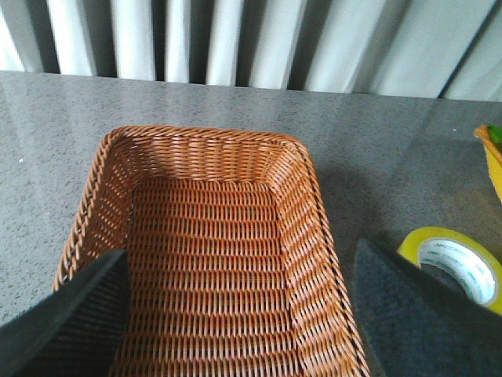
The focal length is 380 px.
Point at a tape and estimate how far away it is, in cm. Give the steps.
Pixel: (445, 249)
Opposite edges: (452, 277), (474, 241)
Size in pixels = √((474 − 452)² + (277 − 241)²) = 42 px
Physical size ≈ 5.0 cm
Depth = focal length × physical size / size in pixels = 380 × 5.0 / 42 = 45.2 cm
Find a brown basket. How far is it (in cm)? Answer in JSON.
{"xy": [215, 214], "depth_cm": 44.8}
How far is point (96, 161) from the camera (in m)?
0.407
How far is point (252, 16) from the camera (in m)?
0.615
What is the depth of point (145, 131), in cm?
45.4
